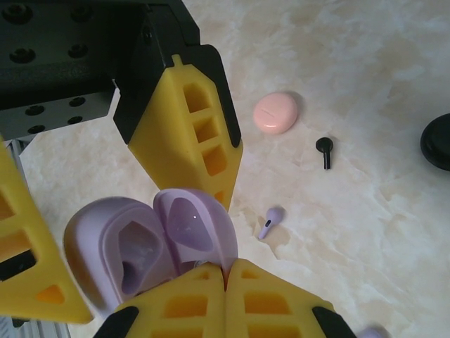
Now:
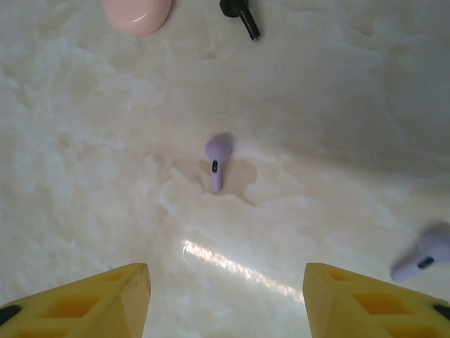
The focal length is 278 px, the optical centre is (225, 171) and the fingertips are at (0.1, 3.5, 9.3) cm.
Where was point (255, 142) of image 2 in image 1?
[297, 223]
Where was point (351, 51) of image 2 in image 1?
[374, 204]
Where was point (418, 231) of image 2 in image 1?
[366, 325]
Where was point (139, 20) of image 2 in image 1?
[269, 127]
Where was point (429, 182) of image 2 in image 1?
[385, 299]
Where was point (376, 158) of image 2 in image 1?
[361, 269]
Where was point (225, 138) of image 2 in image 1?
[281, 211]
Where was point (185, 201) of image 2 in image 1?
[239, 235]
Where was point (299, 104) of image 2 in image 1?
[332, 216]
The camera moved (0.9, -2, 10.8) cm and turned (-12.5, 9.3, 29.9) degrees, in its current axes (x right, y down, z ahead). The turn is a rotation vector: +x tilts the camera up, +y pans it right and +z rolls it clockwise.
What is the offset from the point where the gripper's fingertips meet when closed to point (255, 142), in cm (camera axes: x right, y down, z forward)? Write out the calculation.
In image 1: (297, 223)
Lens distortion: small
Without the rotation = (297, 223) rotated by (12.5, -9.3, -29.9) degrees = (252, 134)
Parallax in y = 134 - 142 = -8 px, too small to triangulate
Depth ≈ 16.6 cm
Right of the camera = (x - centre x) · depth / focal length = (255 - 225) · 16.6 / 278 = 1.8 cm
Down from the camera = (y - centre y) · depth / focal length = (142 - 171) · 16.6 / 278 = -1.7 cm
From the fingertips = (right, down, depth) - fingertips = (1.8, -1.7, 16.6) - (0.1, 3.5, 9.3) = (1.7, -5.2, 7.3) cm
Would the fingertips close on that exact spot? no
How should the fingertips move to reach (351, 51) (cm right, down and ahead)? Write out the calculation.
In image 1: (374, 204)
Lens distortion: small
Without the rotation = (374, 204) rotated by (12.5, -9.3, -29.9) degrees = (306, 81)
Parallax in x = 306 - 351 = -45 px
Pixels from centre = 306 - 225 = 81 px
Depth = (focal length · move right - pixels from centre · move ahead) / parallax = (278 · 0.9 - 81 · 10.8) / (-45) = (250.2 - 874.8) / (-45) = -624.6 / (-45) = 13.9 cm
Right of the camera = (x - centre x) · depth / focal length = (351 - 225) · 13.9 / 278 = 6.3 cm
Down from the camera = (y - centre y) · depth / focal length = (51 - 171) · 13.9 / 278 = -6.0 cm
From the fingertips = (right, down, depth) - fingertips = (6.3, -6.0, 13.9) - (0.1, 3.5, 9.3) = (6.2, -9.5, 4.6) cm
Would the fingertips close on that exact spot? no
